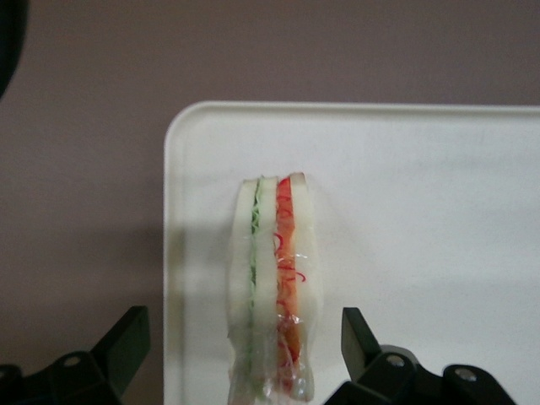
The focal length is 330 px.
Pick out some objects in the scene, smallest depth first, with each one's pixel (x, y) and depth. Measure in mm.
wrapped sandwich: [274, 296], 176 mm
white tray: [428, 218], 241 mm

